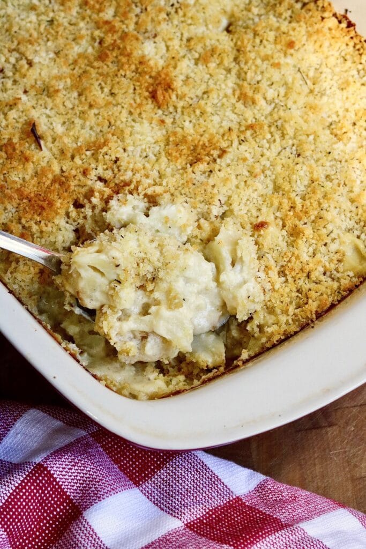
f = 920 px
From the look of it, the scooped out portion at pixel x=162, y=284 is 456 millimeters from the camera.
The scooped out portion at pixel x=162, y=284 lies at a distance from the spot at pixel x=283, y=365 of about 72 millimeters.
Seen from the camera, the spot at pixel x=104, y=355 lies at a depth of 473 millimeters.
The spot at pixel x=51, y=369 appears at a camera distance of 432 millimeters.
